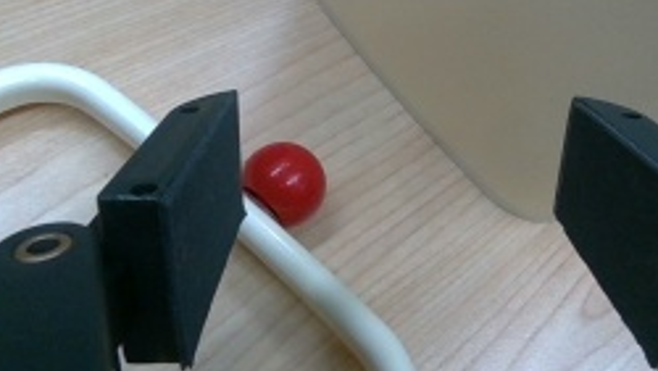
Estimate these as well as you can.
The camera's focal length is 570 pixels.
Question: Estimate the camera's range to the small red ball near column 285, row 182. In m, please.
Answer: 0.160 m

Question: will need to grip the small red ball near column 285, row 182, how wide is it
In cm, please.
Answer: 2.3 cm

